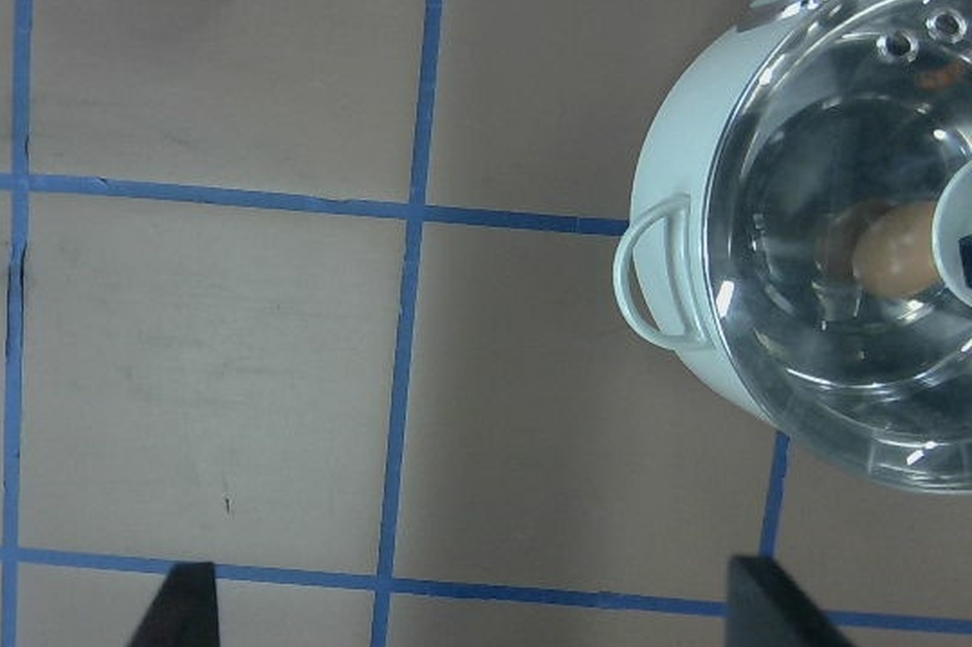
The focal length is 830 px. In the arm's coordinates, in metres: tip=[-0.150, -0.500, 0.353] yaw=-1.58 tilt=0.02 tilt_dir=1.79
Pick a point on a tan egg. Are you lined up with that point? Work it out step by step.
Tan egg: pixel (893, 265)
Where the gripper would land: (432, 307)
Offset right in the picture ≈ 0.239 m
Offset up in the picture ≈ 0.031 m
Picture right, in the arm's axes = (cos(yaw), sin(yaw)) = (cos(-1.58), sin(-1.58)) = (-0.009, -1.000)
Picture up, in the arm's axes = (-sin(yaw), cos(yaw)) = (1.000, -0.009)
Move = offset right × picture right + offset up × picture up = 0.239 × (-0.009, -1.000) + 0.031 × (1.000, -0.009) = (0.029, -0.239) m
Goal = tip + move = (-0.150, -0.500) + (0.029, -0.239) = (-0.121, -0.739) m
Distance to move = √(0.029² + (-0.239)²) = 0.241 m
Lined up (within 0.02 m)? 0.241 ≥ 0.02, so no
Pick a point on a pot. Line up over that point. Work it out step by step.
Pot: pixel (797, 240)
Where the gripper would land: (432, 307)
Offset right in the picture ≈ 0.201 m
Offset up in the picture ≈ 0.043 m
Picture right, in the arm's axes = (cos(yaw), sin(yaw)) = (cos(-1.58), sin(-1.58)) = (-0.009, -1.000)
Picture up, in the arm's axes = (-sin(yaw), cos(yaw)) = (1.000, -0.009)
Move = offset right × picture right + offset up × picture up = 0.201 × (-0.009, -1.000) + 0.043 × (1.000, -0.009) = (0.041, -0.201) m
Goal = tip + move = (-0.150, -0.500) + (0.041, -0.201) = (-0.109, -0.701) m
Distance to move = √(0.041² + (-0.201)²) = 0.205 m
Lined up already (within 0.02 m)? 0.205 ≥ 0.02, so no
